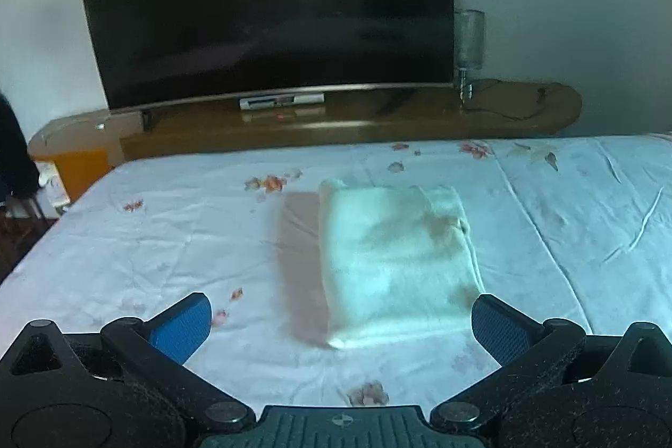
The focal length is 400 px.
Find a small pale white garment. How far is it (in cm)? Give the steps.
Pixel: (400, 270)
Endpoints: (321, 265), (474, 252)
Size in the image = sqrt((474 - 321)^2 + (265 - 252)^2) = 154 px
Physical size ≈ 18.3 cm
Depth = focal length * physical size / size in the image = 400 * 18.3 / 154 = 47.5 cm
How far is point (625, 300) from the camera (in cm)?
37.7
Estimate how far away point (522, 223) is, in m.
0.527
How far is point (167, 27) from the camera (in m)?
1.075
